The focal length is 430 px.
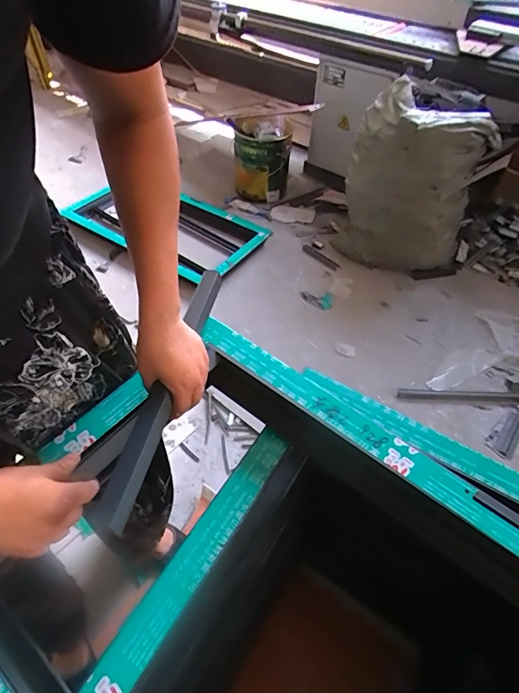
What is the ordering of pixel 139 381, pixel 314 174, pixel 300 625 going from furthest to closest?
pixel 314 174 > pixel 300 625 > pixel 139 381

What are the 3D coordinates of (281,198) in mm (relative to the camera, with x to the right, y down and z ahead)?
(119, -791, 2281)

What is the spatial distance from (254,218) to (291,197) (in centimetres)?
38.8

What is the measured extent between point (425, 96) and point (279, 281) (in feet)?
2.873

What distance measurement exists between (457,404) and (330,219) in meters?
1.110

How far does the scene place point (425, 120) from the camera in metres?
1.444

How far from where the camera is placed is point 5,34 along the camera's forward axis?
19.3cm

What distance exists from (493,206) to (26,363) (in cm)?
207.3

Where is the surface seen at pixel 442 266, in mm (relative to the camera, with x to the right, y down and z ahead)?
(813, -356, 1898)

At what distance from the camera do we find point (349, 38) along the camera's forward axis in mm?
1895

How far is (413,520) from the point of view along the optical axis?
0.529 metres

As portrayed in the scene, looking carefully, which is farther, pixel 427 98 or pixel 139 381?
pixel 427 98

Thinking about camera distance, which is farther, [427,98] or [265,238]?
[265,238]

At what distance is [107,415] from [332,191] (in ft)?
6.583

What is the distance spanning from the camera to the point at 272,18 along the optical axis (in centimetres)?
223.7

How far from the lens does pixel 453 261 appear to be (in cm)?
189.1

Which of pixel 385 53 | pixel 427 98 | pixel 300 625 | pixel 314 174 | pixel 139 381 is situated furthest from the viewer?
pixel 314 174

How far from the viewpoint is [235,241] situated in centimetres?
194.2

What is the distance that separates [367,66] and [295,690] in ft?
7.132

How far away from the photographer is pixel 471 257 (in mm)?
2049

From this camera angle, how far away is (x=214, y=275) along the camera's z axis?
63.1cm

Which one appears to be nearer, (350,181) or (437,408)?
(437,408)

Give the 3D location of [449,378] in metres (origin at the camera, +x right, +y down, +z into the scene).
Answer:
(0.679, 0.114, 1.530)
